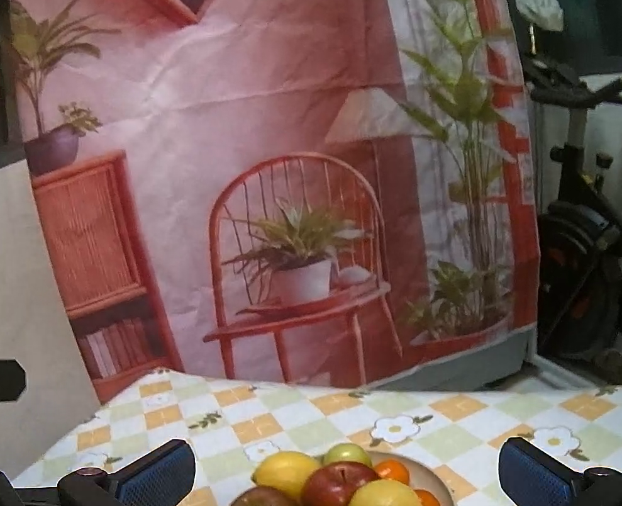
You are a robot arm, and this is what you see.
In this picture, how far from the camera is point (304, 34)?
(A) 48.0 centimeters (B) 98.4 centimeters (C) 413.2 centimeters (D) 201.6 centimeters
B
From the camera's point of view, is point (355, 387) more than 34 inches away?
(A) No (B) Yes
B
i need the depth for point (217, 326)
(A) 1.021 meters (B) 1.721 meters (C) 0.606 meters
A
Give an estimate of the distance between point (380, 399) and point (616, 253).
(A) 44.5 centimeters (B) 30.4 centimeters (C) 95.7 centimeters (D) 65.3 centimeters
C
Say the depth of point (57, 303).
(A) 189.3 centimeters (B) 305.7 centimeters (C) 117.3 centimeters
C
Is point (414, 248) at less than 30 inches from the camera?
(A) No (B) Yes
A
